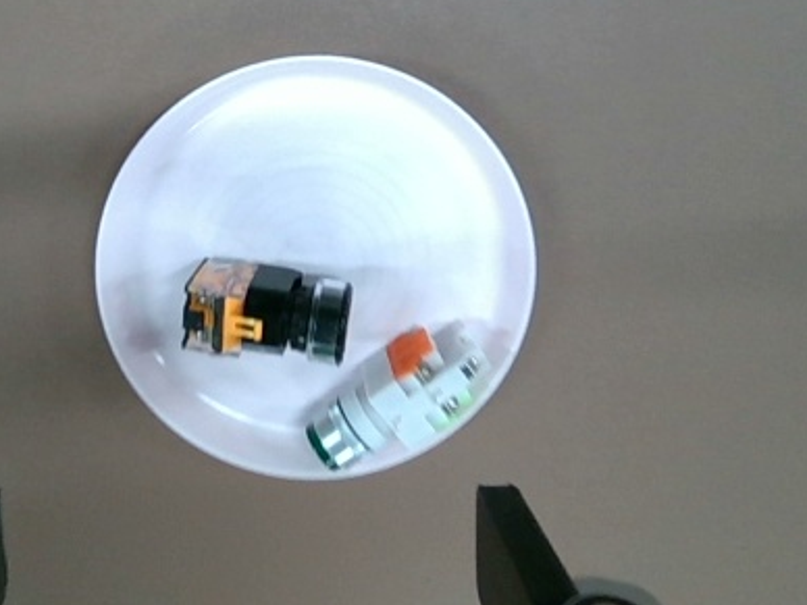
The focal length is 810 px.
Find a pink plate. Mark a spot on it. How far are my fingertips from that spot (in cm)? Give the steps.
Where the fingertips would meet: pixel (238, 501), depth ≈ 16.4 cm
Pink plate: pixel (165, 208), depth ≈ 34.6 cm
Forward = object depth − fingertip depth = 34.6 − 16.4 = 18.2 cm
Right of the fingertips ≈ -4.3 cm
Down from the fingertips ≈ -6.0 cm
Straight-line distance = √(forward² + right² + down²) = √(18.2² + (-4.3)² + (-6.0)²) = 19.6 cm
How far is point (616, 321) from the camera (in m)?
0.360
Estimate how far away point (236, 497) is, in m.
0.380
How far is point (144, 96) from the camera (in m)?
0.340
